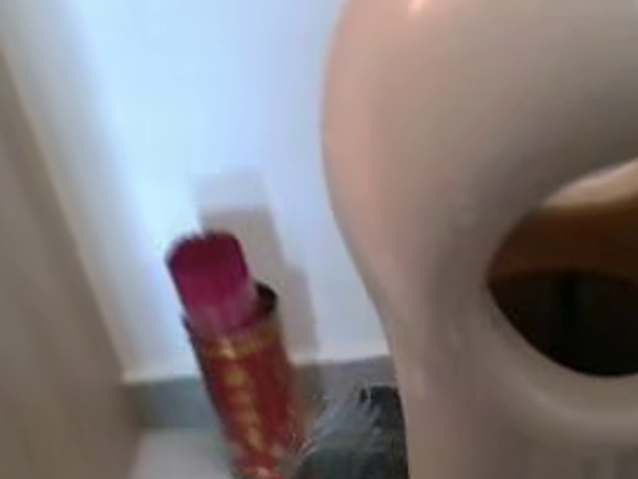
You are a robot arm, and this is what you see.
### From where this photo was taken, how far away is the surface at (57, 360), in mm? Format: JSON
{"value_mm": 964}

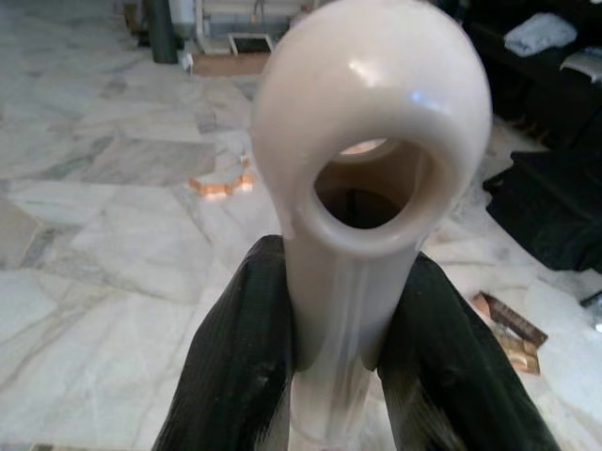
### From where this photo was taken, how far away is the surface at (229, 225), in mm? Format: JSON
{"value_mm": 1172}

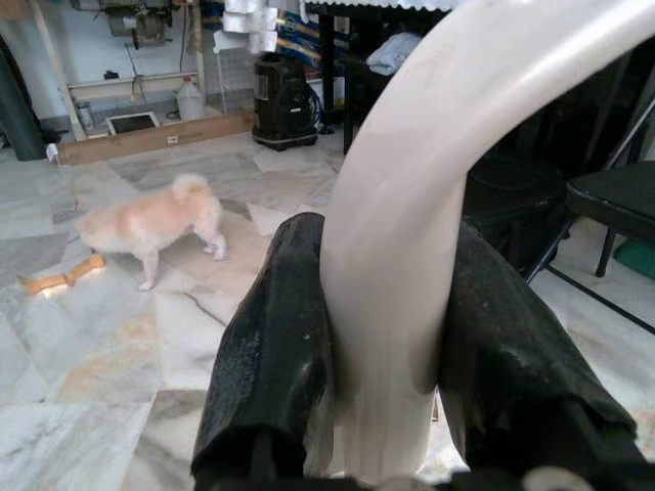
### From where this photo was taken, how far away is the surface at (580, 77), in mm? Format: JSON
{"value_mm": 64}

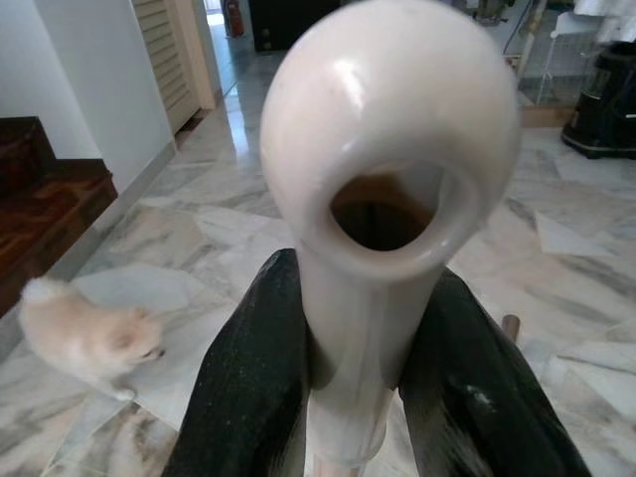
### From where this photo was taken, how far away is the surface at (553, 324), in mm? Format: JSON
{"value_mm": 1022}

